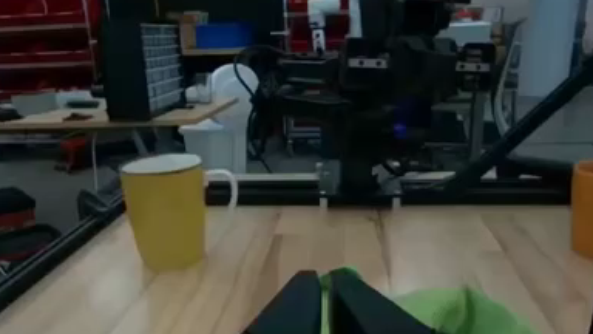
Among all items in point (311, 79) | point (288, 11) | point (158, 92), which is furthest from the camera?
point (288, 11)

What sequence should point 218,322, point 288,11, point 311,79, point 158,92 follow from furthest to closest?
point 288,11, point 158,92, point 311,79, point 218,322

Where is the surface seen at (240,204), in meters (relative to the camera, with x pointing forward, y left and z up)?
(0.793, 0.090, -0.061)

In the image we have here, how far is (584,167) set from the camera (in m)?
0.583

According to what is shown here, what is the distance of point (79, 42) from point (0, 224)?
270.4 centimetres

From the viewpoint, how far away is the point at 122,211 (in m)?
0.771

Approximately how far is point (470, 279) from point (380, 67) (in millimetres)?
257

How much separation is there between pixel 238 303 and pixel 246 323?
0.039m

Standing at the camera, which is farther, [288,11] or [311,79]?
[288,11]

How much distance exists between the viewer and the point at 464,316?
1.362ft

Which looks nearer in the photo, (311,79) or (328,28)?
(311,79)

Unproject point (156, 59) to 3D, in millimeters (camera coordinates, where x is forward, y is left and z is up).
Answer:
(2302, 635, 483)

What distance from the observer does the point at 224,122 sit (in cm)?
284.7

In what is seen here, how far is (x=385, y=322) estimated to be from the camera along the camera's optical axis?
0.252ft

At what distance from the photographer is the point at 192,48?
449.6 cm

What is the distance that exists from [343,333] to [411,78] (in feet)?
1.722

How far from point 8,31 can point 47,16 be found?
1.473ft

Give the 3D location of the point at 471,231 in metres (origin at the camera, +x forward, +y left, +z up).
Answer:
(0.654, -0.229, -0.085)

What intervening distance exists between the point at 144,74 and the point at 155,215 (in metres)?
1.755

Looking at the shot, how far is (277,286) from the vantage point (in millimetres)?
520

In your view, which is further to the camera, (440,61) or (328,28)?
(328,28)

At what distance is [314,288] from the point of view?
9.2cm

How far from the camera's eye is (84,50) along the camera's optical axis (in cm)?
495.1
